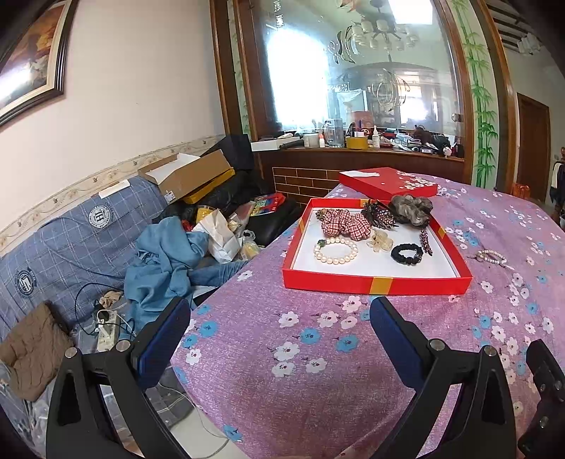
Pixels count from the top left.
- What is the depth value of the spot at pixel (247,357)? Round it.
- 0.19 meters, roughly.
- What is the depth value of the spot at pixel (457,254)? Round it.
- 0.25 meters, roughly.
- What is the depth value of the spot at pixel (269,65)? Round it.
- 1.16 meters, roughly.
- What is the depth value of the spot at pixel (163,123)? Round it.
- 1.21 meters, roughly.
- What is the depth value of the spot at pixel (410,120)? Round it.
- 0.85 meters, roughly.
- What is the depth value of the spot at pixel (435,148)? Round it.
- 0.74 meters, roughly.
